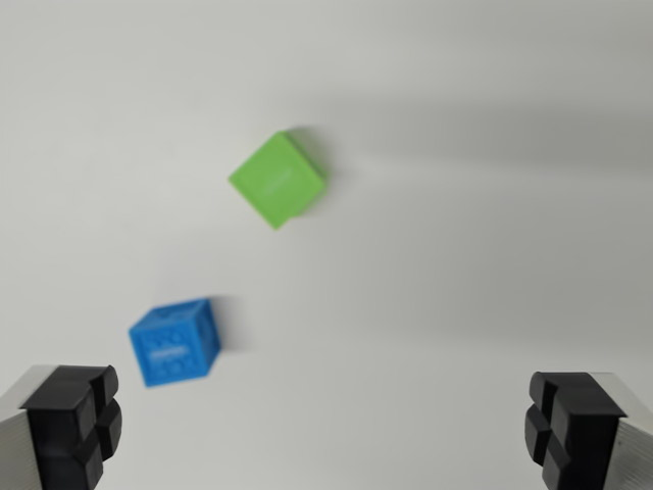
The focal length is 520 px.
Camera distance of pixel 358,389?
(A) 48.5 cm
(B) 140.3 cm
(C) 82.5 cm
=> A
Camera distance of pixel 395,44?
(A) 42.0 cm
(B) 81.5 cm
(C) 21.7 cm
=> A
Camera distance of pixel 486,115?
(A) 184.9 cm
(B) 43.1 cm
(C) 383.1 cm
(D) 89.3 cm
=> B
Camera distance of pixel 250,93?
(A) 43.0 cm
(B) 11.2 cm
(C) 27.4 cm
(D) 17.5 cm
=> A
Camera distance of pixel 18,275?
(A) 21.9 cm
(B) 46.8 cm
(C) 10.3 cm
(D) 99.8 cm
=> B
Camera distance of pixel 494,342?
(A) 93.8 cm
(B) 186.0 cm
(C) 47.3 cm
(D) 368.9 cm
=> C
